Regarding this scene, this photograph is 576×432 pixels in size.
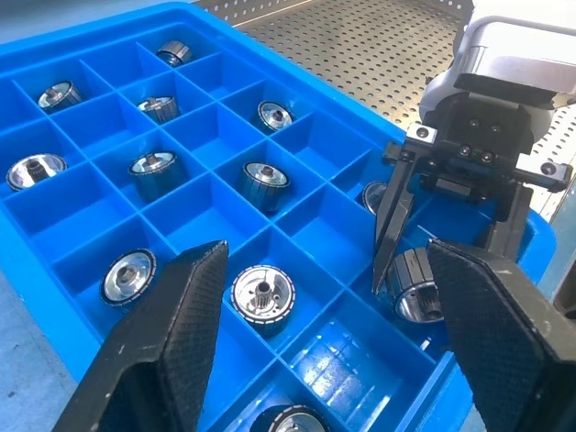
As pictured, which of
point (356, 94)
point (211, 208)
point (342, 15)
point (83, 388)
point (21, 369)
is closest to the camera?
point (83, 388)

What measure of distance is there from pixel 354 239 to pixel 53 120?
0.227m

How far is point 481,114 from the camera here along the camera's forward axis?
0.174 m

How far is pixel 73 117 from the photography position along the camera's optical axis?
26.1 cm

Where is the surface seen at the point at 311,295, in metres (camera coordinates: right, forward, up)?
(0.015, 0.220, -0.049)

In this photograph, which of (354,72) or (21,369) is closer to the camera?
(21,369)

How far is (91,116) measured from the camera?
0.268 meters

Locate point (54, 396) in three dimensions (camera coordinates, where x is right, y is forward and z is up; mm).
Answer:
(-118, 178, -91)

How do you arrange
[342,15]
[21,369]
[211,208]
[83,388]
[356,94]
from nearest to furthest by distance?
[83,388] < [21,369] < [211,208] < [356,94] < [342,15]

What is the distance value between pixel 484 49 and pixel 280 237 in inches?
5.31

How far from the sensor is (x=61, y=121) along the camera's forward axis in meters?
0.255

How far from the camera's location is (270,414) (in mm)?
161

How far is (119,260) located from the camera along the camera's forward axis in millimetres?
201

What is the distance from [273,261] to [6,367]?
154mm

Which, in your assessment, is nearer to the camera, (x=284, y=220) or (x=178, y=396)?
(x=178, y=396)

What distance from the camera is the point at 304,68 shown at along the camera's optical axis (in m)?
0.416

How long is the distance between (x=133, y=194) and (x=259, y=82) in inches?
5.38

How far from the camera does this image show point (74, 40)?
0.285 meters

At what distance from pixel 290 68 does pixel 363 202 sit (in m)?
0.127

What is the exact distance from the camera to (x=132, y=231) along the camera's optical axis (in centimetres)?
20.9

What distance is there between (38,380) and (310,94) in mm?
250

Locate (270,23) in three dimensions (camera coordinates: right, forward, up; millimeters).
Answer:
(-24, 482, 260)

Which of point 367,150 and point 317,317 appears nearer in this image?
point 317,317
